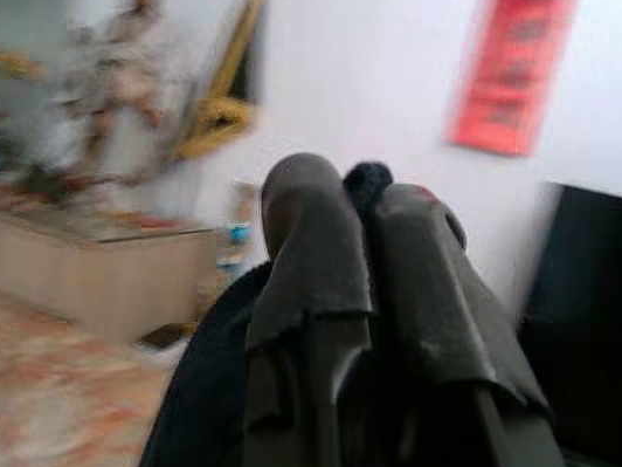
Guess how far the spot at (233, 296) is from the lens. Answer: roughly 4.1 inches
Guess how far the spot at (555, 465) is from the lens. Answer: roughly 2.7 inches
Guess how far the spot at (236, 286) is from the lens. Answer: roughly 4.2 inches
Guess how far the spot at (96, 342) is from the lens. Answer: roughly 32.2 inches
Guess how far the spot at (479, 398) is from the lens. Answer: roughly 2.9 inches
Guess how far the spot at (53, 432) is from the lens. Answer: roughly 21.2 inches
